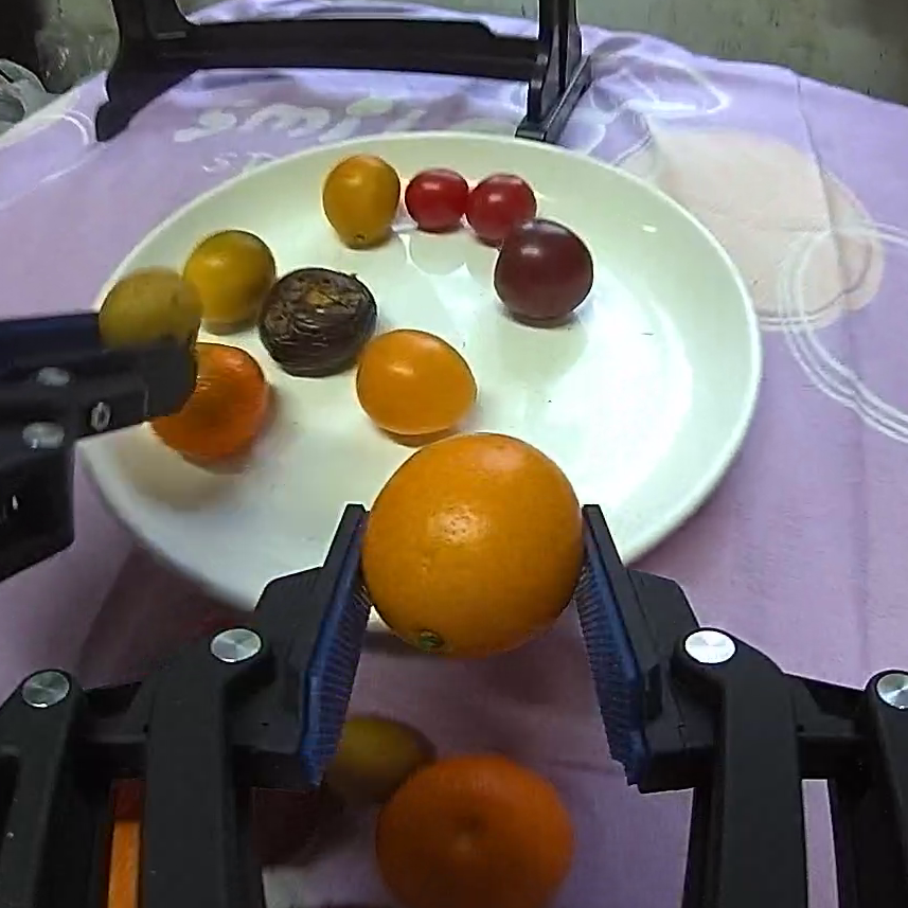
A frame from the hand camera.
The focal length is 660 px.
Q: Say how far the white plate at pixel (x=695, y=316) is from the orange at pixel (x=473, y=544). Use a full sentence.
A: The vector from the white plate at pixel (x=695, y=316) to the orange at pixel (x=473, y=544) has a length of 0.178 metres.
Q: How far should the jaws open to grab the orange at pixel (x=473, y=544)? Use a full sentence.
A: A gripper closing on the orange at pixel (x=473, y=544) needs an opening of about 0.036 metres.
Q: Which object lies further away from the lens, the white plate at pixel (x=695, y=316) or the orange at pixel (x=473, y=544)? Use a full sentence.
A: In terms of distance to the camera, between the white plate at pixel (x=695, y=316) and the orange at pixel (x=473, y=544) the larger belongs to the white plate.
